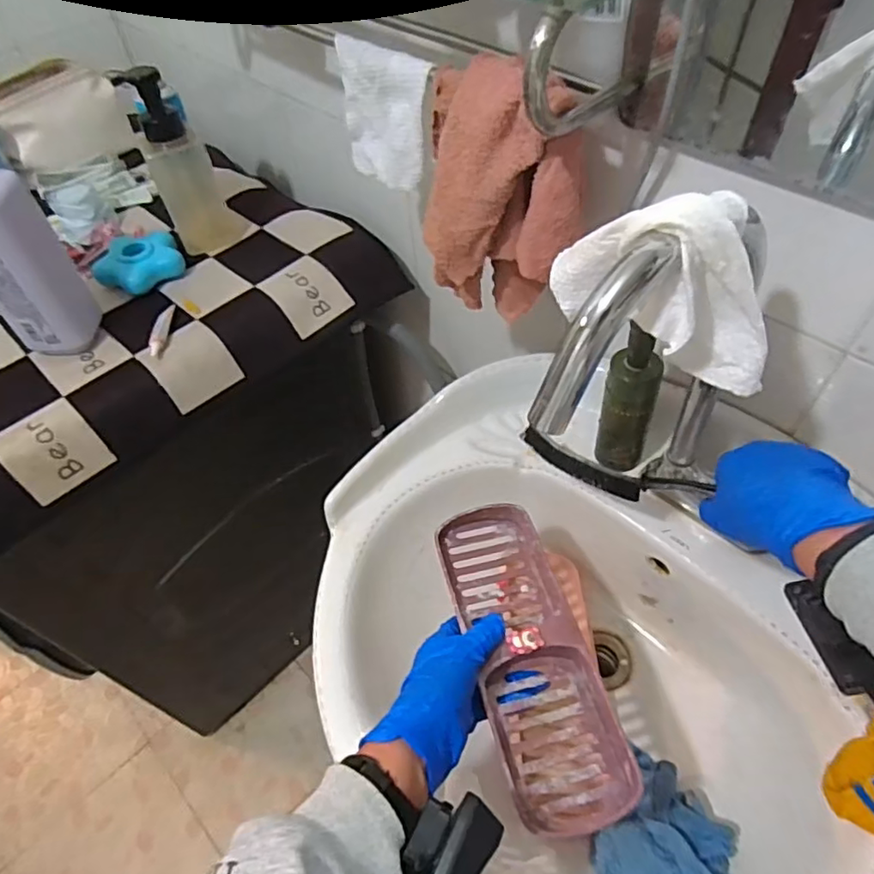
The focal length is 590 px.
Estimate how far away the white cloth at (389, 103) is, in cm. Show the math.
Edge pixels: (384, 47), (373, 178)
Actual size ≈ 11.7 cm
Size in pixels = √((384 − 373)² + (178 − 47)²) = 131 px
Distance from the camera = focal length × actual size ÷ size in pixels = 590 × 11.7 ÷ 131 = 52.7 cm
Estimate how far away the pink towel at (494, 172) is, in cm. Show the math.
Edge pixels: (510, 56), (509, 323)
Actual size ≈ 22.5 cm
Size in pixels = √((510 − 509)² + (323 − 56)²) = 267 px
Distance from the camera = focal length × actual size ÷ size in pixels = 590 × 22.5 ÷ 267 = 49.7 cm
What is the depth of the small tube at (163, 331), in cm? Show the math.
Edge pixels: (170, 304), (155, 357)
Actual size ≈ 6.2 cm
Size in pixels = √((170 − 155)² + (357 − 304)²) = 55 px
Distance from the camera = focal length × actual size ÷ size in pixels = 590 × 6.2 ÷ 55 = 66.5 cm
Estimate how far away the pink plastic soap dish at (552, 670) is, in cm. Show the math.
Edge pixels: (483, 508), (590, 835)
Actual size ≈ 27.6 cm
Size in pixels = √((590 − 483)² + (835 − 508)²) = 344 px
Distance from the camera = focal length × actual size ÷ size in pixels = 590 × 27.6 ÷ 344 = 47.3 cm
